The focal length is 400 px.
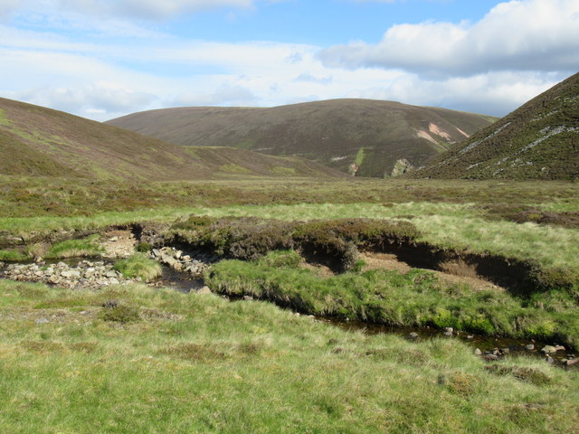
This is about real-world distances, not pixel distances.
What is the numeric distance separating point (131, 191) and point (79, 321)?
1347 inches

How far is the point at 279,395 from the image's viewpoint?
7875 millimetres

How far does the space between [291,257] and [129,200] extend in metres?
24.8

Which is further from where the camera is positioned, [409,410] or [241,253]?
[241,253]

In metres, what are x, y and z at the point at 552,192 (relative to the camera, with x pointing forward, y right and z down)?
(49.09, 32.58, -3.08)

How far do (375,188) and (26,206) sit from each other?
48.7 m

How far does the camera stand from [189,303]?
15984 mm

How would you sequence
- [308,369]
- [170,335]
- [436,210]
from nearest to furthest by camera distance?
1. [308,369]
2. [170,335]
3. [436,210]

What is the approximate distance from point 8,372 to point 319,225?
664 inches

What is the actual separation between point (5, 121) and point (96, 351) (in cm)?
8081

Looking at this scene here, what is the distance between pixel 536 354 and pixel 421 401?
22.9 feet

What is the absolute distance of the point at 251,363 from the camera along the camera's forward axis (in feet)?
32.0

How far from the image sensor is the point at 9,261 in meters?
22.9

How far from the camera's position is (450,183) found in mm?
70562

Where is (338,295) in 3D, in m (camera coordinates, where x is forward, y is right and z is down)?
(17.05, 2.12, 3.37)

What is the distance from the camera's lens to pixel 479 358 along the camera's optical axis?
39.0 ft

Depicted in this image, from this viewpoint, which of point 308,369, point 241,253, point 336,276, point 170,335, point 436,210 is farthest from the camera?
point 436,210

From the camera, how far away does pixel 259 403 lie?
7414 mm

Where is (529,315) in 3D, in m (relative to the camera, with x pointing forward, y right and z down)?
(14.20, 8.61, 3.52)

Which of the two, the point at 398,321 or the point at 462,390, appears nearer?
the point at 462,390

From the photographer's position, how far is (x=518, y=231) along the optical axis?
22.2 m

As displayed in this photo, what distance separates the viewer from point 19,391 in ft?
22.3

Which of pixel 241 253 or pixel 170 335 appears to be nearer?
pixel 170 335
